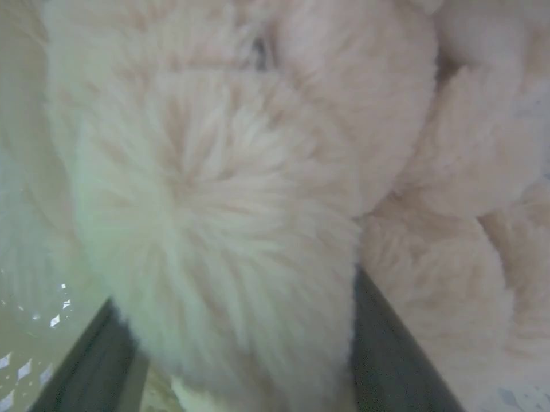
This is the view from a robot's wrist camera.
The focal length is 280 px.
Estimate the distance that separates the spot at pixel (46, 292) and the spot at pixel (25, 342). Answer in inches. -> Around 1.0 in.
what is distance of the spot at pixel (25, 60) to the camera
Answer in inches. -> Roughly 4.2 in from the viewpoint.
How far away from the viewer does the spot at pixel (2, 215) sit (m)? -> Its depth is about 0.125 m.
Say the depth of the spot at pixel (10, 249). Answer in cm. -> Approximately 13.0 cm.
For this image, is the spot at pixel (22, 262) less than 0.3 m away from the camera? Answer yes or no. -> yes
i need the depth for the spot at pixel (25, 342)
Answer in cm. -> That's 13.3 cm.
